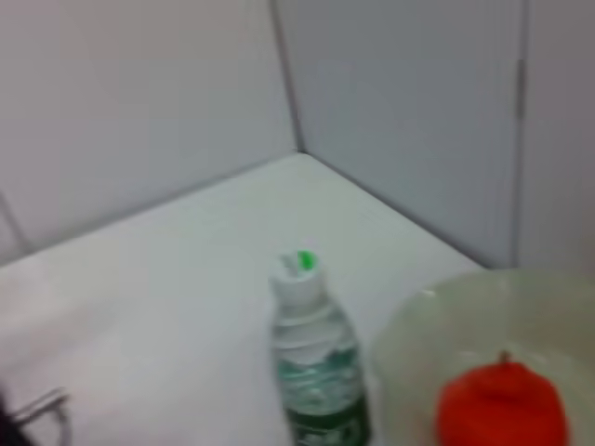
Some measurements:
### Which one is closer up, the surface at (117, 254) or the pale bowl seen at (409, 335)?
The pale bowl seen at (409, 335)

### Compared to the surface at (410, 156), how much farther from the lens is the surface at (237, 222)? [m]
0.103 m

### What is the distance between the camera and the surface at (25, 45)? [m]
0.638 m

